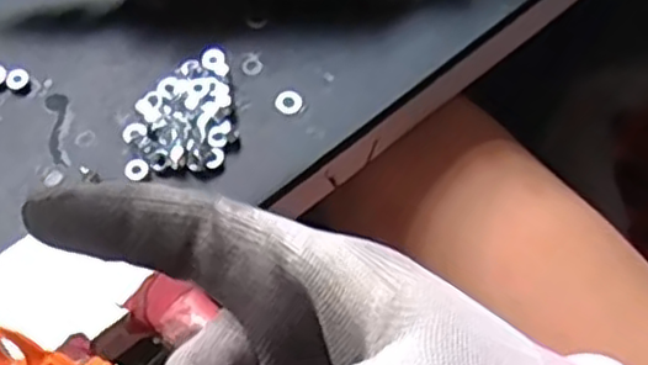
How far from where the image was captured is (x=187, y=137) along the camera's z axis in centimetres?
36.5

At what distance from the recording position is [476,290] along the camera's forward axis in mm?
409

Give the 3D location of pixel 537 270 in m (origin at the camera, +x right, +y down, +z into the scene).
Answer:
(0.105, 0.044, 0.405)

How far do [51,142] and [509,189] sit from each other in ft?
0.755

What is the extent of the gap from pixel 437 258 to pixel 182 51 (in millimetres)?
166

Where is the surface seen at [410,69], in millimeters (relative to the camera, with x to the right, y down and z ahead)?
(42, -55, 400)

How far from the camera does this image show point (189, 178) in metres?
0.363

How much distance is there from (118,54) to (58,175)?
73 millimetres

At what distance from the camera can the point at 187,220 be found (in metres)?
0.193

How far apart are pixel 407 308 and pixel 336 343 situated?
0.060ft

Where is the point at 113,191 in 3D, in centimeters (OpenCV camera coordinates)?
(-5.1, 0.2, 19.1)

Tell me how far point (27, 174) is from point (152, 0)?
0.339 feet

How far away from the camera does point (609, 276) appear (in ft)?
1.353

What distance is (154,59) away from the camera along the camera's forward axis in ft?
1.304

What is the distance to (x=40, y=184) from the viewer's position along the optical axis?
0.363 meters

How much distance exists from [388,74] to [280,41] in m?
0.057

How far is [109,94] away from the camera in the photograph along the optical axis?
38.6cm

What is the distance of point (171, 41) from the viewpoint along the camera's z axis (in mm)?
402
